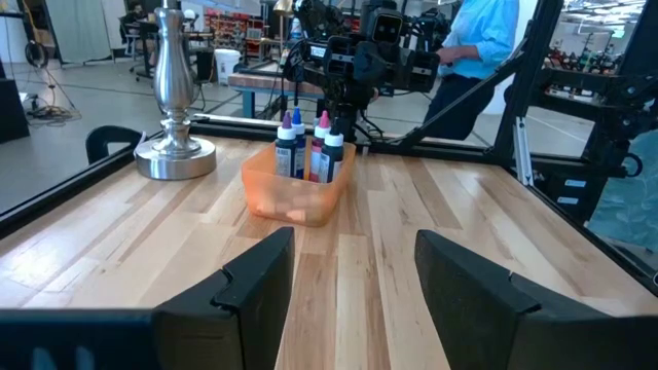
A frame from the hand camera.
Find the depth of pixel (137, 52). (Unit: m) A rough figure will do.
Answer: 4.22 m
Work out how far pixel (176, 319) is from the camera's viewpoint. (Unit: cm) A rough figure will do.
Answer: 4 cm
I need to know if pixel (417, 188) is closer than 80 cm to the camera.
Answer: yes
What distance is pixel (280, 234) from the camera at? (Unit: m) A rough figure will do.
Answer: 0.10 m
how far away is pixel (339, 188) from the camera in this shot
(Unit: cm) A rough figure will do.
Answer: 48 cm
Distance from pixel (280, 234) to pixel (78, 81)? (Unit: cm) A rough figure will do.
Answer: 521 cm
